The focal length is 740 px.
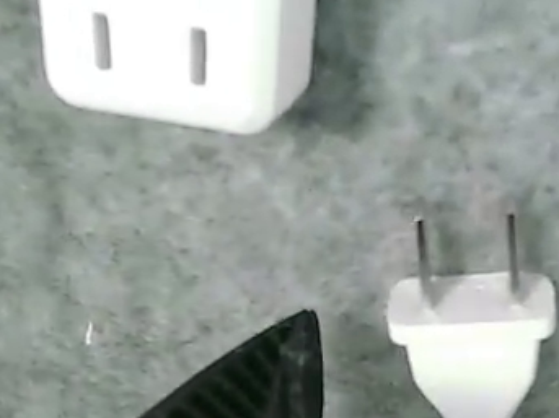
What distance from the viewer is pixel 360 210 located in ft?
0.409

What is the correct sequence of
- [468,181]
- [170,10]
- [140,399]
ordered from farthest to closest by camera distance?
[140,399]
[468,181]
[170,10]

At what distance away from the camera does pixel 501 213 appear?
0.119 meters

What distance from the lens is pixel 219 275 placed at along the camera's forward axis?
13.7 centimetres

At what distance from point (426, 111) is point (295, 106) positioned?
2.1cm

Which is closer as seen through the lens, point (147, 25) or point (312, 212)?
point (147, 25)

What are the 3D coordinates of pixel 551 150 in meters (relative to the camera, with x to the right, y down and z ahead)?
(0.043, -0.009, 0.112)

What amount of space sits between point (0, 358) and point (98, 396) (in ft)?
0.070

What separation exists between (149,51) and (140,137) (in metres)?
0.030

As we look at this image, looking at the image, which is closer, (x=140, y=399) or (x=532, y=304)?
(x=532, y=304)

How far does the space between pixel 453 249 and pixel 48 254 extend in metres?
0.075

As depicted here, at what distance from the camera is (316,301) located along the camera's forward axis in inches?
5.31

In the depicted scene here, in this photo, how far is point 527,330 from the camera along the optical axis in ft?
0.380

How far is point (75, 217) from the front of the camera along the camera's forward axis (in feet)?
0.454

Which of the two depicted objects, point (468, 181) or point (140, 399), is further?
point (140, 399)

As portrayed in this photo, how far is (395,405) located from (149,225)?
57 millimetres

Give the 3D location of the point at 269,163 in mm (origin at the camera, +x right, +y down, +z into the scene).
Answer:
(-2, -8, 125)

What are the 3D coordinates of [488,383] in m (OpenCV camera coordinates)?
(0.035, 0.029, 0.121)

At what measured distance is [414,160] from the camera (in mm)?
118

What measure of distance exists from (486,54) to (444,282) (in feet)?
0.130

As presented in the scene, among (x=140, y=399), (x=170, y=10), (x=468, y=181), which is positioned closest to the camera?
(x=170, y=10)

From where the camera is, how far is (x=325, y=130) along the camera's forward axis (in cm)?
12.0

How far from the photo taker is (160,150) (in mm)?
129
